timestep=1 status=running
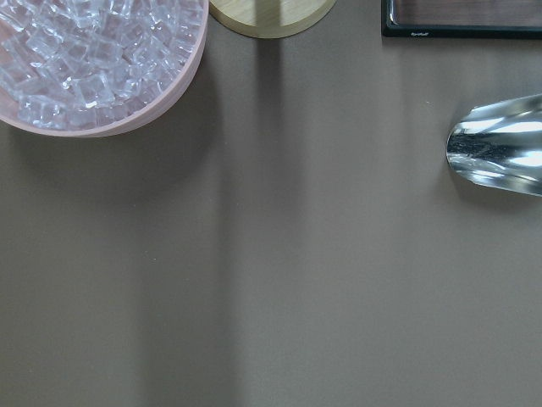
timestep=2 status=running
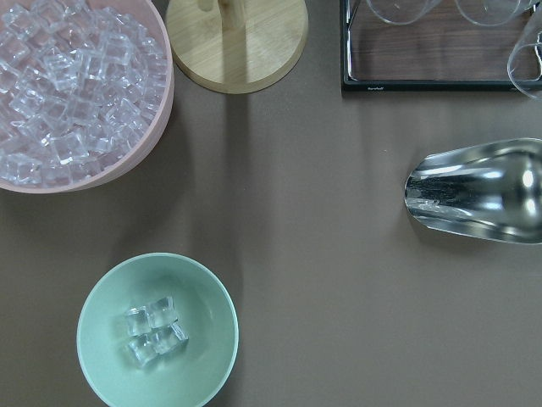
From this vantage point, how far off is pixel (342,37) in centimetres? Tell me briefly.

The camera is 41.1 cm from pixel (342,37).

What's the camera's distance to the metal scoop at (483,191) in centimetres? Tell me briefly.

Looks like 36.7 cm.

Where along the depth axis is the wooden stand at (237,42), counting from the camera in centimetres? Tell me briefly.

About 40.6 cm.

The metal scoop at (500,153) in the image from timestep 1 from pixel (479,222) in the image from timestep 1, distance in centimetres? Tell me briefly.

Best guess: 6.6 cm.

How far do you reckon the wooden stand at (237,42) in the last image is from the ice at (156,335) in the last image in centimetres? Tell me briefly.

About 30.4 cm, straight-line.

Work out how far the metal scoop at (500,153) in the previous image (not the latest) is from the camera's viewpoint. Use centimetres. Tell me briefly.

Around 35.2 cm.

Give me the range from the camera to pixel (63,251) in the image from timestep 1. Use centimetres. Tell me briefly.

I'd estimate 36.8 cm.

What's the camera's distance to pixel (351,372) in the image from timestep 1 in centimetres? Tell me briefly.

That's 36.1 cm.

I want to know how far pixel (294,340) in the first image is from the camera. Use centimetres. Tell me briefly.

That's 36.3 cm.

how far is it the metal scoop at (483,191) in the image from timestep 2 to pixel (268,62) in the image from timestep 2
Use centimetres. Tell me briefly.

Estimated: 24.5 cm.

